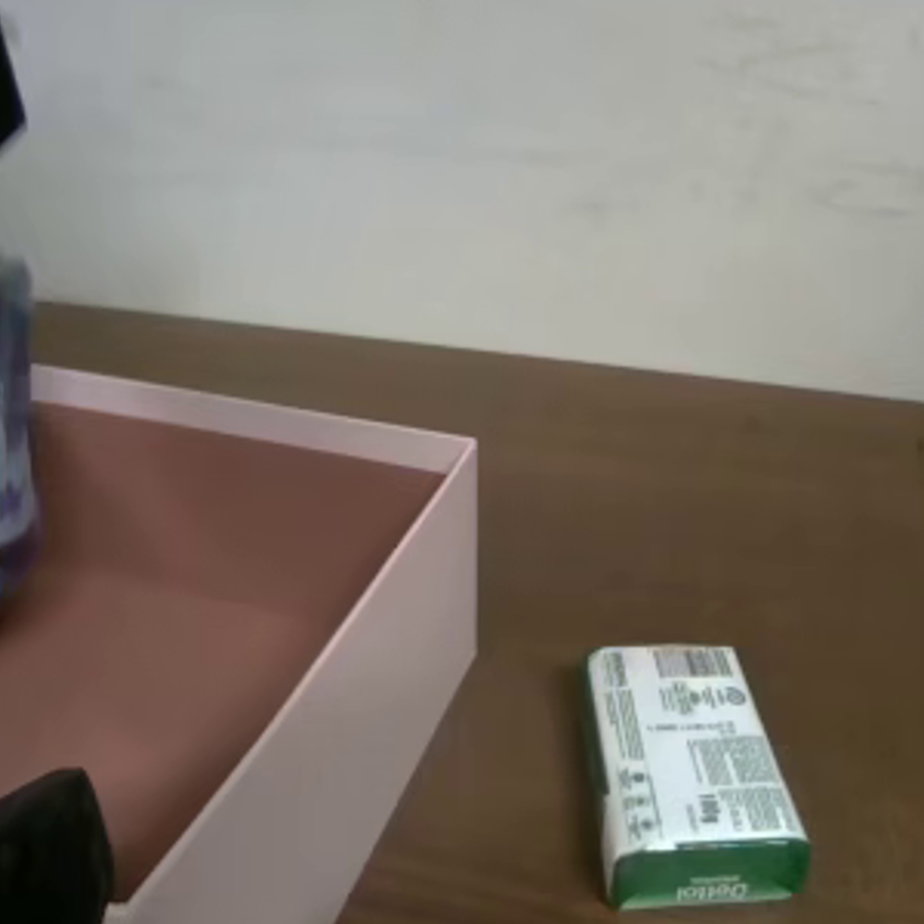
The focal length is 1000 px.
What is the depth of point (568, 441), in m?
0.541
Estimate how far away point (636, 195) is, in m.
0.587
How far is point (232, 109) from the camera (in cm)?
59.8
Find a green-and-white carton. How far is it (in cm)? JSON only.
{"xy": [700, 820], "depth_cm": 28.0}
